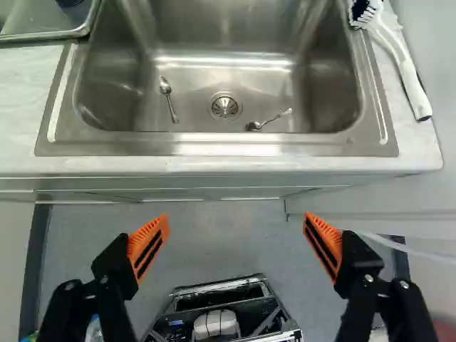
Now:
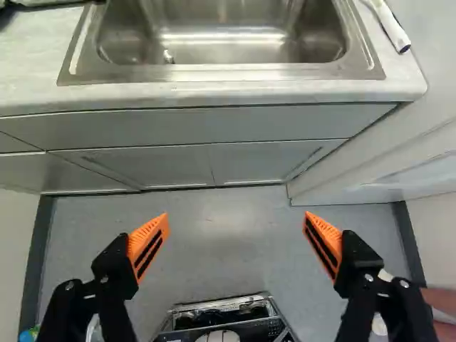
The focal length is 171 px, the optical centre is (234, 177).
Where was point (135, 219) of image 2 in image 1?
[131, 229]
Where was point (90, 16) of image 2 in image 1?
[71, 60]
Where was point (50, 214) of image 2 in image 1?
[46, 220]
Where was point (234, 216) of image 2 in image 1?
[229, 230]
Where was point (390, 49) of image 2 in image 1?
[408, 115]
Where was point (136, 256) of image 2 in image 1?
on the gripper
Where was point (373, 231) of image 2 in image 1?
hidden
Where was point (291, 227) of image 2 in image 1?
[285, 242]
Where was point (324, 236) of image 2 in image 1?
on the gripper
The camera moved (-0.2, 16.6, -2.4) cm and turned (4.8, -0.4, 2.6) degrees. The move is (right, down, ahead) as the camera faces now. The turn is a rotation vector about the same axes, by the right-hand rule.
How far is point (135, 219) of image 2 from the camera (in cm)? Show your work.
In image 1: (131, 229)
Lens distortion: small
Corrected for the turn = (131, 229) rotated by (-4.8, 0.4, -2.6) degrees = (132, 250)
Disparity in y = 250 - 219 = 31 px
Pixels from centre = 250 - 177 = 73 px
Depth = (focal length * move down - pixels from centre * move ahead) / disparity = (171 * 16.6 - 73 * (-2.4)) / 31 = (2838.6 - (-175.2)) / 31 = 3013.8 / 31 = 97.2 cm
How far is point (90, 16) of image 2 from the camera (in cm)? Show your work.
In image 1: (71, 60)
Lens distortion: too large to triangulate
Depth by eye ≈ 34.8 cm
